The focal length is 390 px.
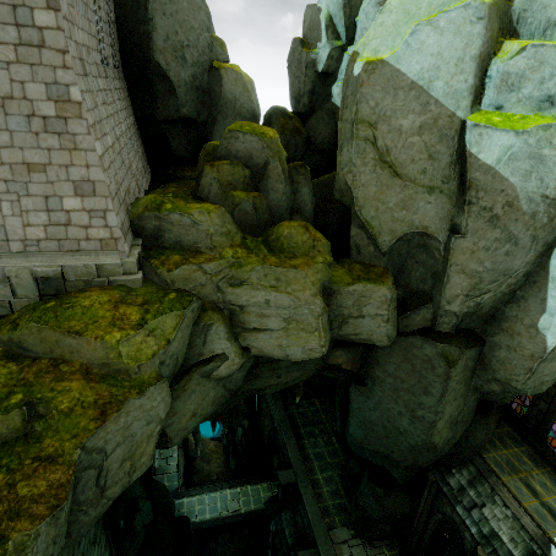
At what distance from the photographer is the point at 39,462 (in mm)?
6412

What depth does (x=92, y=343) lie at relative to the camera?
855cm

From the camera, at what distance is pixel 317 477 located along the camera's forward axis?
22423mm

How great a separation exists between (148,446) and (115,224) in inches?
220

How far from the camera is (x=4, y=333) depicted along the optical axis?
9.09 meters

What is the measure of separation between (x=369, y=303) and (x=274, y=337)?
10.3ft

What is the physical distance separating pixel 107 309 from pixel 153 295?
3.98 feet

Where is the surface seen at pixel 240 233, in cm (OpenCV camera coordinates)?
(-115, -136, 1247)

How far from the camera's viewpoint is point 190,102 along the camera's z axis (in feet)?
63.0

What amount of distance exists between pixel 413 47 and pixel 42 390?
12.6 meters

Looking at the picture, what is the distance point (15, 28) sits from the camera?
8.94 metres

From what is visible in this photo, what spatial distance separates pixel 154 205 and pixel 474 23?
1001cm

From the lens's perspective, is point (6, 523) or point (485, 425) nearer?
point (6, 523)

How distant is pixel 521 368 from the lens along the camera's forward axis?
11652 millimetres

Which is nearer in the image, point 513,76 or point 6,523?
point 6,523

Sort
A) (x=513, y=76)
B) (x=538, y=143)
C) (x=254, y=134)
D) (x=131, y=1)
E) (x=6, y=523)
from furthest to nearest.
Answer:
(x=131, y=1) → (x=254, y=134) → (x=513, y=76) → (x=538, y=143) → (x=6, y=523)

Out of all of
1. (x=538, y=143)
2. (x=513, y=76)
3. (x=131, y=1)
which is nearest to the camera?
(x=538, y=143)

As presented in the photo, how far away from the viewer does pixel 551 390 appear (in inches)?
592

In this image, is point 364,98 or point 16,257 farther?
point 364,98

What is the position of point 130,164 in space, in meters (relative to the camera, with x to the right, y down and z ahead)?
(-5.41, -4.12, 14.93)

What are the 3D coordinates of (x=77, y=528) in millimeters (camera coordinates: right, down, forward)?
(-3567, 4496, 6920)

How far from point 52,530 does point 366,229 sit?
413 inches

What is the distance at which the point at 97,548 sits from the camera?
41.9 feet
